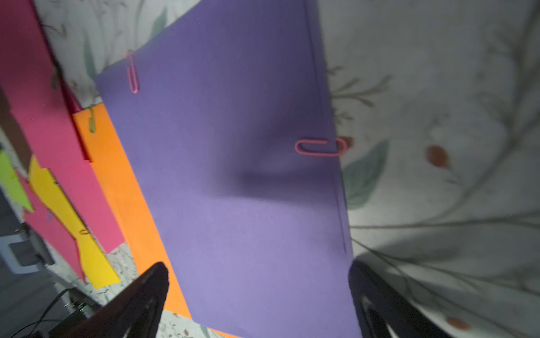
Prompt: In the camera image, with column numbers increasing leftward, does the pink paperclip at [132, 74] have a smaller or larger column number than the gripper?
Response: larger

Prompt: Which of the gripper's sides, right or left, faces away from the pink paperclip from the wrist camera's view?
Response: right

